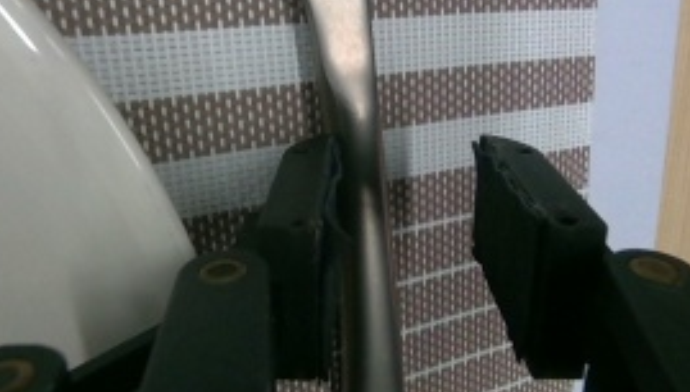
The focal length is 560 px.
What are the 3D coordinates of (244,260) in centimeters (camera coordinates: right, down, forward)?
(-1.1, 0.7, 6.5)

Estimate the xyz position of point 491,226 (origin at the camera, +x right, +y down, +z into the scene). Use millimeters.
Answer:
(24, 5, 91)

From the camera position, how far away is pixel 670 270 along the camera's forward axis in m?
0.068

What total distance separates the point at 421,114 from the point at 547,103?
0.035 meters

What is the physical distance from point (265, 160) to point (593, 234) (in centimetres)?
6.0

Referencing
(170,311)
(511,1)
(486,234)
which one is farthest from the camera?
(511,1)

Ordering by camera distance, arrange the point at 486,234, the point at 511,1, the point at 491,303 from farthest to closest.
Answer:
the point at 491,303 > the point at 511,1 > the point at 486,234

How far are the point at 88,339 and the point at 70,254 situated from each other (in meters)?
0.010

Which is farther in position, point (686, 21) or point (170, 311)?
point (686, 21)

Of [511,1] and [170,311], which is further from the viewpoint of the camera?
[511,1]

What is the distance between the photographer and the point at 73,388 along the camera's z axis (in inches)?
2.28

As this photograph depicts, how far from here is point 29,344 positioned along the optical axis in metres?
0.069

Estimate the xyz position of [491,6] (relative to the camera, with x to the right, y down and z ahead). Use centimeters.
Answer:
(3.2, -4.1, 11.7)

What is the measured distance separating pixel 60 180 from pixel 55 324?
19 millimetres

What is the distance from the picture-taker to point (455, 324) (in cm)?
13.7

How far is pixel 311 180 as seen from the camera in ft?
0.251

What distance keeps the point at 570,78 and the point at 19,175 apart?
116 mm

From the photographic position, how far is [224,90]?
0.326 feet

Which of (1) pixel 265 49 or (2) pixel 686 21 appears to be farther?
(2) pixel 686 21

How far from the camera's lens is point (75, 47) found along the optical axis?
0.088 meters

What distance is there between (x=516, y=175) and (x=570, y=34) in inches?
2.46

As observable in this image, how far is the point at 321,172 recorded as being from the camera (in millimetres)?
78

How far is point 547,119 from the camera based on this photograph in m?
0.131
